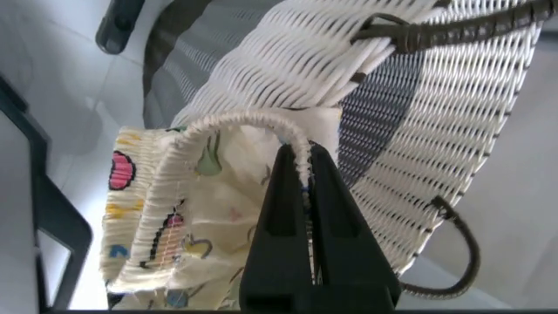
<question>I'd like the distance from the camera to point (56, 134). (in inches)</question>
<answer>17.9 in</answer>
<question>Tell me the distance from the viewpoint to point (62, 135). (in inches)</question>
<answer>18.1 in</answer>
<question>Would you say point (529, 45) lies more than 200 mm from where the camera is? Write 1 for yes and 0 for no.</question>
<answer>1</answer>
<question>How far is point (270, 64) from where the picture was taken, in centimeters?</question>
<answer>19.8 cm</answer>
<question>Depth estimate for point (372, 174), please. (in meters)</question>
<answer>0.475 m</answer>
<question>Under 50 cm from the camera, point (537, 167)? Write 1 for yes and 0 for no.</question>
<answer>0</answer>
